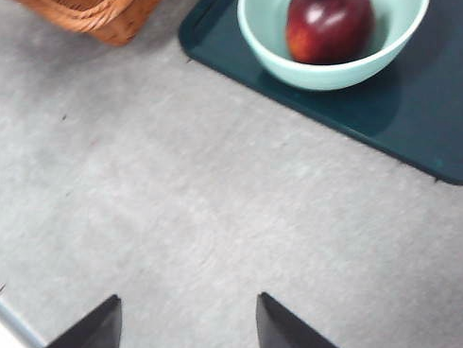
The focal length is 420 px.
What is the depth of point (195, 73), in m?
0.365
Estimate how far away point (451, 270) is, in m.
0.263
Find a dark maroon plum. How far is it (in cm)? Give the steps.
Location: (329, 19)
Endpoints: (286, 22), (374, 22)
Size in pixels = 374 - 286 = 88 px
Real size: about 5.8 cm
Distance = focal length * real size / size in pixels = 420 * 5.8 / 88 = 27.7 cm
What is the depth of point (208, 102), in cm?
35.1
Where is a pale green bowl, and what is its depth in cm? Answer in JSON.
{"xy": [331, 69], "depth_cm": 26.8}
